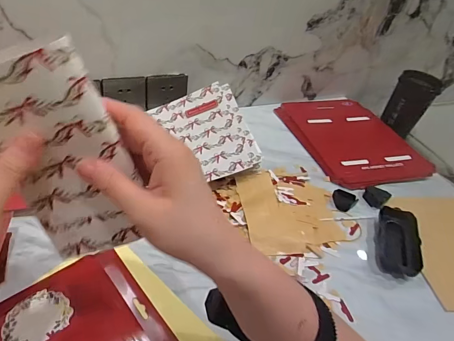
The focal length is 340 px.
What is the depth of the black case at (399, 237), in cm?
50.9
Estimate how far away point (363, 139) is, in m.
0.701
